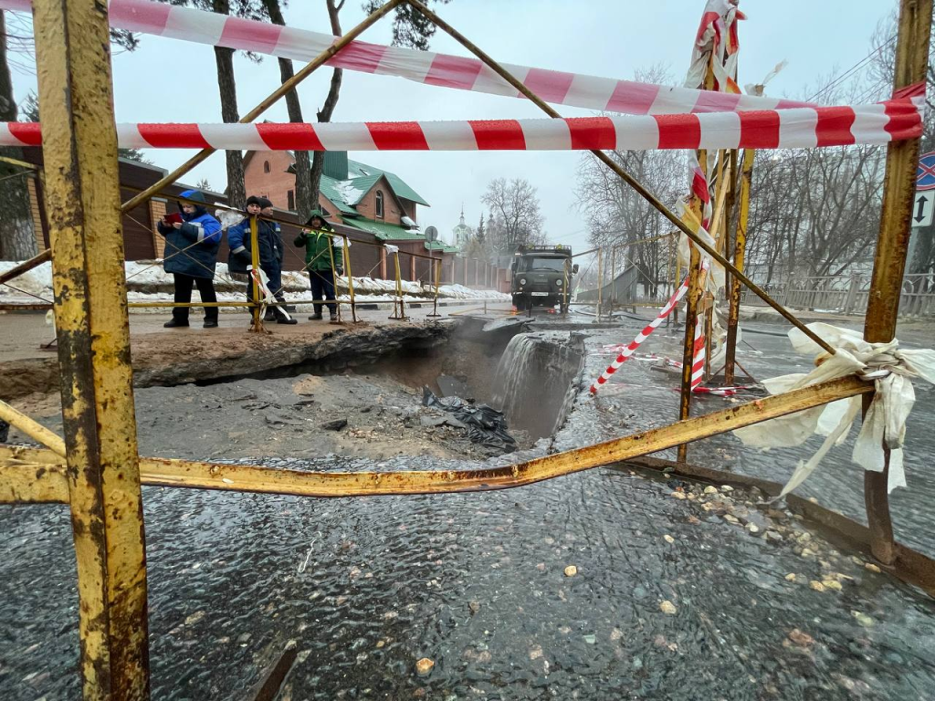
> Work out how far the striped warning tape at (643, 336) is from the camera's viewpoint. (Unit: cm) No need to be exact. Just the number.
446
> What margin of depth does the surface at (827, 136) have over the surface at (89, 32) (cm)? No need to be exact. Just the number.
73
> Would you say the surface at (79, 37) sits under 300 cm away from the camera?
Yes
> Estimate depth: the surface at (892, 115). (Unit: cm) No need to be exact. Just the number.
217
